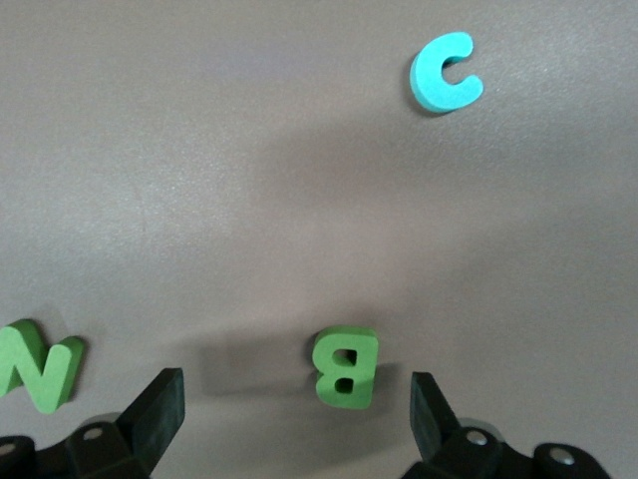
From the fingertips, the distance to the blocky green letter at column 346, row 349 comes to 29 mm.
